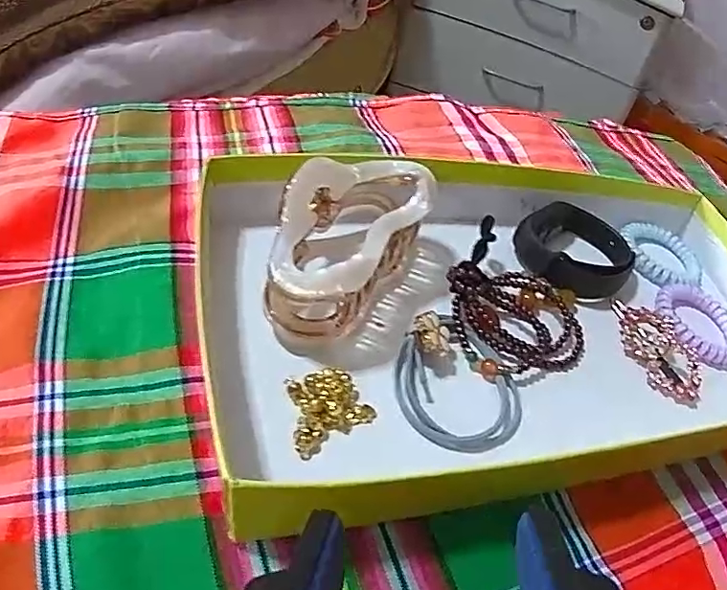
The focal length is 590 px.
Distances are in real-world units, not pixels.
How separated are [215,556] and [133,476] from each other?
36 mm

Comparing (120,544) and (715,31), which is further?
(715,31)

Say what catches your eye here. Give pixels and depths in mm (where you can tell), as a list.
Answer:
- black band (572, 257)
- yellow-green tray (486, 482): 156 mm
- brooch (663, 352): 240 mm
- dark bead bracelet (514, 319)
- white nightstand (533, 22): 818 mm
- grey hair tie (462, 400)

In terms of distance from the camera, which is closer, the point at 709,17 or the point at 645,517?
the point at 645,517

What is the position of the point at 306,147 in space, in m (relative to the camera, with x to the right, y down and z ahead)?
(-0.030, -0.076, 0.297)

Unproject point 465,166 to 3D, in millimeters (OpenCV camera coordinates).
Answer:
(46, -61, 268)

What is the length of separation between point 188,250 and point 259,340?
0.057 metres

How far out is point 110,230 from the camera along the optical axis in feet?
0.779

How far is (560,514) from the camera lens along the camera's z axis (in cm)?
17.9

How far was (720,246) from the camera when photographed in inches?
11.62

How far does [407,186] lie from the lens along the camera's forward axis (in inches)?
9.43

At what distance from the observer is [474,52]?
88.1 centimetres

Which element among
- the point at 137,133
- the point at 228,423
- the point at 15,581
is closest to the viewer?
the point at 15,581

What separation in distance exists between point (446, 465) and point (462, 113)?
243 millimetres

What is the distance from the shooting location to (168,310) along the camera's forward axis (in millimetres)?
213

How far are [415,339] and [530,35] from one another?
2.583ft

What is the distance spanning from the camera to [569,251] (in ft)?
0.942

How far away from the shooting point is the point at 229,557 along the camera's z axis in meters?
0.152
